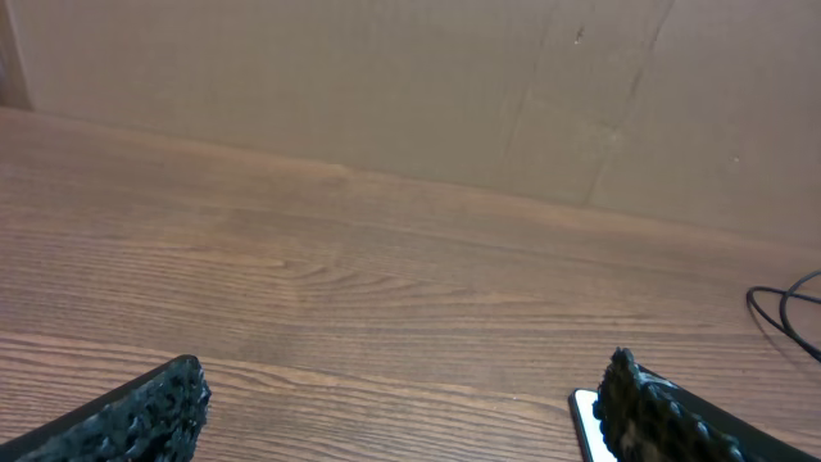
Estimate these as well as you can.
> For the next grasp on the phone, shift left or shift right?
Right
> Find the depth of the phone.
0.305 m
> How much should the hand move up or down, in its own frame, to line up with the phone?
0.172 m down
